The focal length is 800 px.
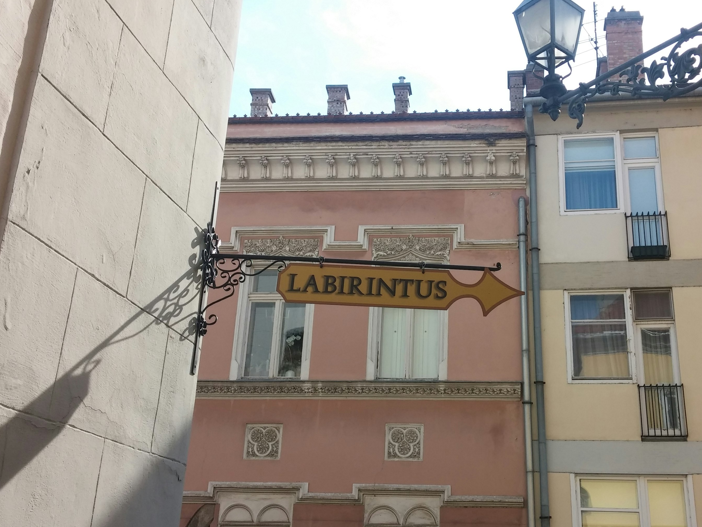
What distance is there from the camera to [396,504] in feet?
39.6

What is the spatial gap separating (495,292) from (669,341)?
272 inches

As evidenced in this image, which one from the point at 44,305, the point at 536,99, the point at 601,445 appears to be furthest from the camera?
the point at 536,99

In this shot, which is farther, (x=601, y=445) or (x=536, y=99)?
(x=536, y=99)

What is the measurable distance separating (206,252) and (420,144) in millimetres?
8238

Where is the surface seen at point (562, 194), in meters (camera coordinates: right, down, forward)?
(3.67, -1.20, 13.75)

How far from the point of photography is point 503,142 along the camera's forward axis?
46.2 feet

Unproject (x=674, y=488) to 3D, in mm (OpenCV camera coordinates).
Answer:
(4774, 3312, 11543)

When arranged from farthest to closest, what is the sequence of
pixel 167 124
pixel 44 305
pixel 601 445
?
pixel 601 445 → pixel 167 124 → pixel 44 305

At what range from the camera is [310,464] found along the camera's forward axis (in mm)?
12596

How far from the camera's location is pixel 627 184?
13674mm

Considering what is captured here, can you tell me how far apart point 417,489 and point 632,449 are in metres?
3.29

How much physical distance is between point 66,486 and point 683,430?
9616mm

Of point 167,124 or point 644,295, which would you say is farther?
point 644,295

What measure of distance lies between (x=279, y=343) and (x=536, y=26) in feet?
28.6

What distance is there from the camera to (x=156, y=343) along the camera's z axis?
5.99 m

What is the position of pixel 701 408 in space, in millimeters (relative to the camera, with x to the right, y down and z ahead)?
(5285, 2182, 11766)

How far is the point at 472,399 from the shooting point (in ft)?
41.2

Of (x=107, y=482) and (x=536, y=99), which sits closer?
(x=107, y=482)

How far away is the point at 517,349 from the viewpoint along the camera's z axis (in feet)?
41.9

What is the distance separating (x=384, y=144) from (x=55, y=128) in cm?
999

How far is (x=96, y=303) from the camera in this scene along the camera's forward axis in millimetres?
5176

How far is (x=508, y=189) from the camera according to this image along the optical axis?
45.9 feet
